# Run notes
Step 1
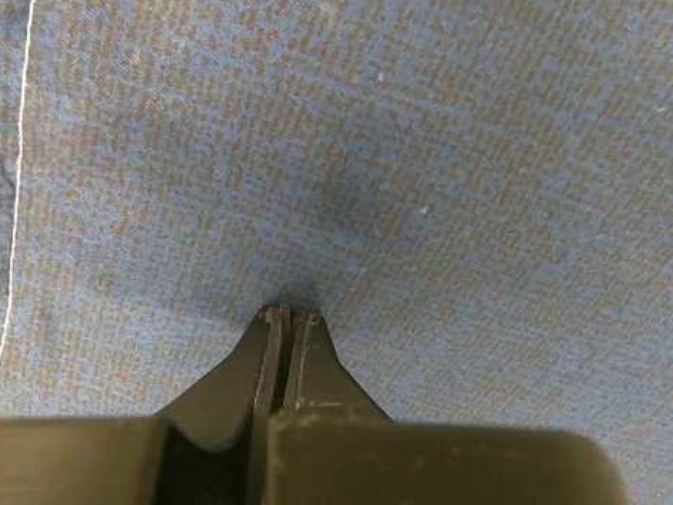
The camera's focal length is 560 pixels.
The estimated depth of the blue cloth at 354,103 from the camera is 11.4 cm.
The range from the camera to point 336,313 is 14.3 cm.
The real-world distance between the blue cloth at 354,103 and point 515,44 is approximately 3.2 cm.
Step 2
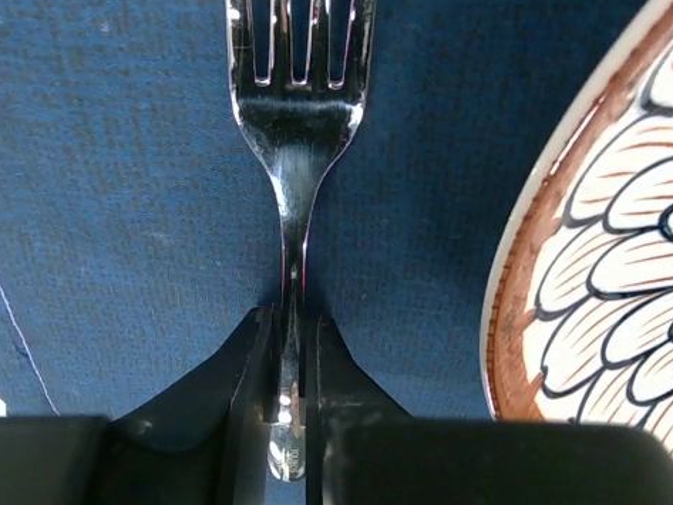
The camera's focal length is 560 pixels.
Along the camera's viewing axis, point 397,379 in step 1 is 15.7 cm out.
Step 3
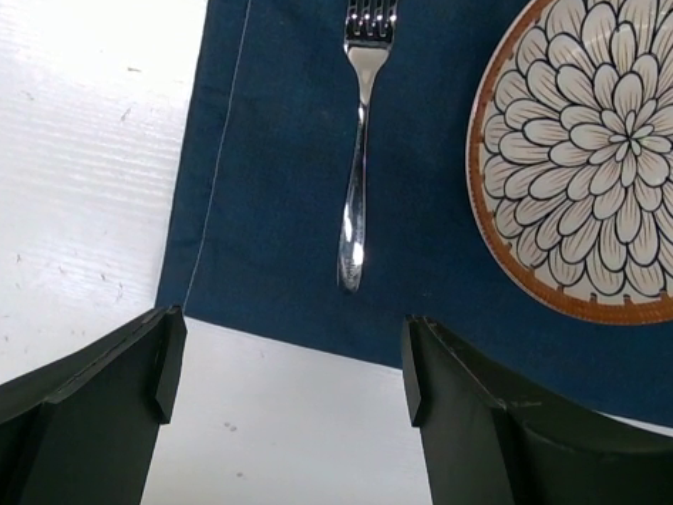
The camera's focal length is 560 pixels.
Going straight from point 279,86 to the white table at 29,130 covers 14.4 cm.
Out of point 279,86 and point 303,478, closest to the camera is point 279,86.
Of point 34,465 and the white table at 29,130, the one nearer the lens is point 34,465.
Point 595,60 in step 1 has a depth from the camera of 11.1 cm.
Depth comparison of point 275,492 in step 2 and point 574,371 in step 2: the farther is point 275,492 in step 2.
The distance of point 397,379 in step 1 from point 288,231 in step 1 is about 5.7 cm.
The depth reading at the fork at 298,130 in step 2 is 10.9 cm.
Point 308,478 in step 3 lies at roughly 39.4 cm from the camera.
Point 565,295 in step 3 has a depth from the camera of 32.6 cm.
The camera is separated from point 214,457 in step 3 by 38.4 cm.
